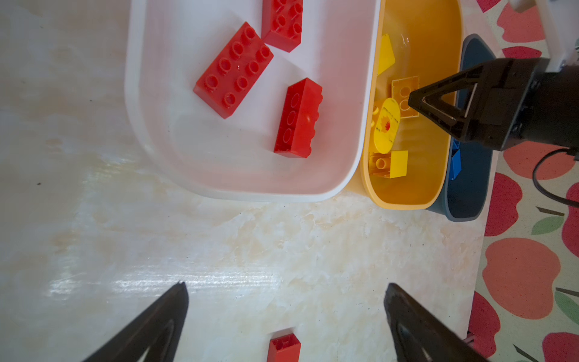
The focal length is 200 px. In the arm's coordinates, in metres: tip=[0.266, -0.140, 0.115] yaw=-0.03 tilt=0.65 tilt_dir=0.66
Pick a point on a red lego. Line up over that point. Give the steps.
Red lego: pixel (230, 77)
Where the gripper would land: (223, 229)
Error right in the image ≈ 0.001 m
Error up in the image ≈ 0.119 m
Image right, in the arm's axes = (cos(yaw), sin(yaw)) = (cos(-0.03), sin(-0.03)) = (1.000, -0.030)
Image up, in the arm's axes = (-sin(yaw), cos(yaw)) = (0.030, 1.000)
Move = error right × image right + error up × image up = 0.001 × (1.000, -0.030) + 0.119 × (0.030, 1.000) = (0.005, 0.119) m
Goal = tip + move = (0.266, -0.140) + (0.005, 0.119) = (0.271, -0.021) m
Length of the move = √(0.005² + 0.119²) = 0.119 m
Lined up before the move (within 0.02 m)? 0.119 ≥ 0.02, so no
